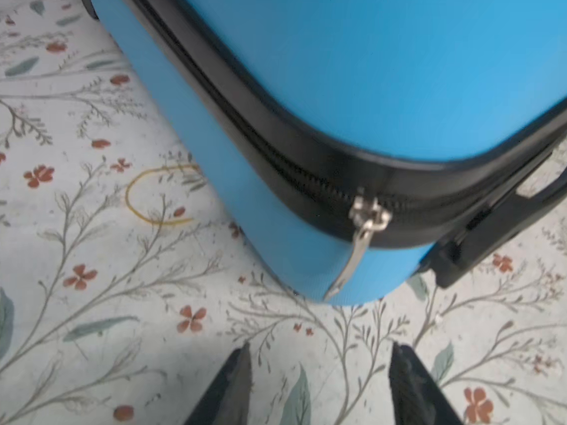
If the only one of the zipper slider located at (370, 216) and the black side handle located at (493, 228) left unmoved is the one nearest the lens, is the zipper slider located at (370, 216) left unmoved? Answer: yes
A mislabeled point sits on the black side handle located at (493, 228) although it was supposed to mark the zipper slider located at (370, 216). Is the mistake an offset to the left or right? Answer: right
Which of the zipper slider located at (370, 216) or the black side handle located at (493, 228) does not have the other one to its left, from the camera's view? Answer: the zipper slider
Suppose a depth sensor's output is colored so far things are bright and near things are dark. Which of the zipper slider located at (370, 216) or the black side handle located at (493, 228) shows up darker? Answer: the zipper slider
